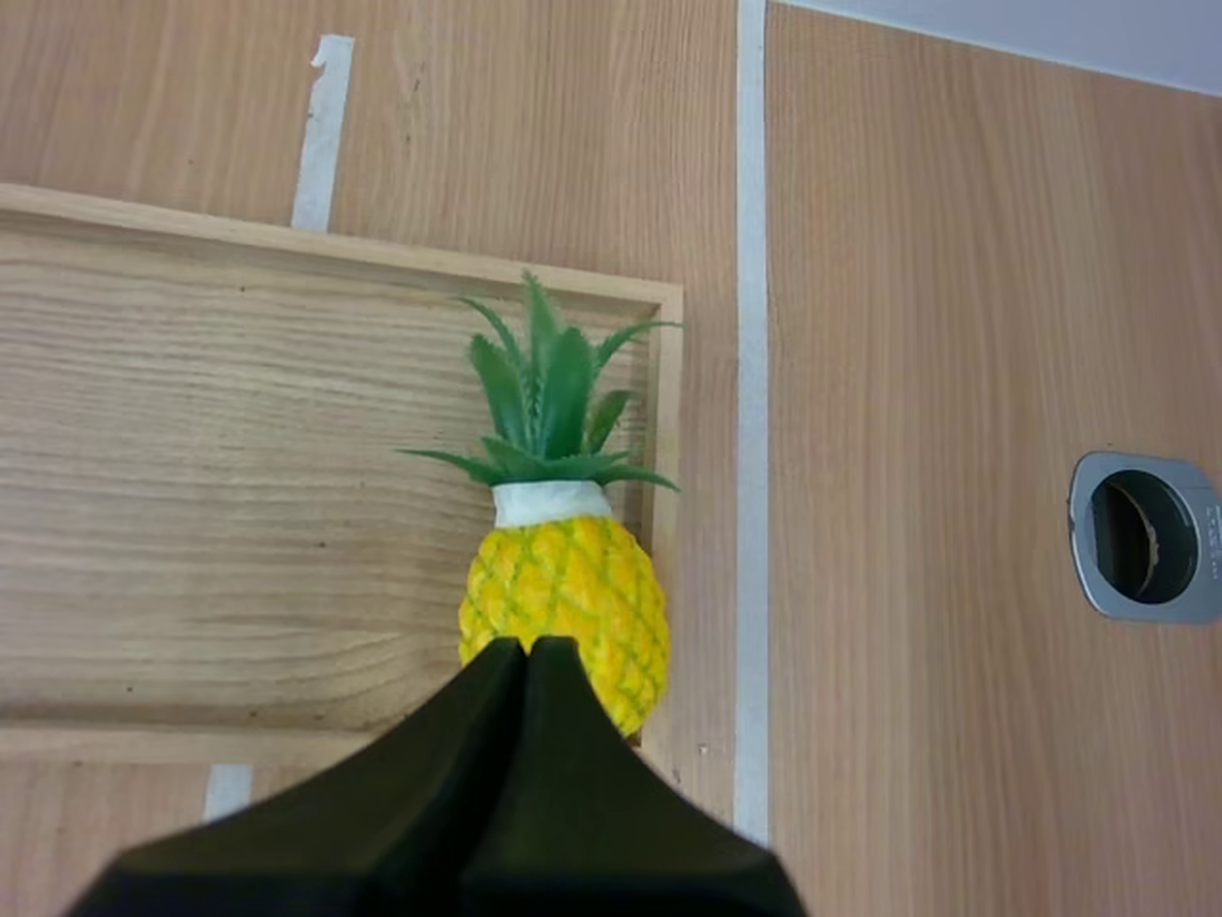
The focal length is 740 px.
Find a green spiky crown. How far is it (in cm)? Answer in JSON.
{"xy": [554, 428], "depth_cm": 19.9}
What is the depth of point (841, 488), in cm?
27.9
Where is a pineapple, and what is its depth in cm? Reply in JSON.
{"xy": [558, 572], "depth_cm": 18.7}
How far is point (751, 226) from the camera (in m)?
0.29
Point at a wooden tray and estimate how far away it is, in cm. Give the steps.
Location: (231, 572)
Edge pixels: (243, 759), (261, 226)
Span in the image = sqrt((261 - 243)**2 + (759 - 226)**2) = 533 px
True span ~ 16.0 cm
Depth = focal length * true span / span in the image = 740 * 16.0 / 533 = 22.2 cm
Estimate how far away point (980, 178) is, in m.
0.32
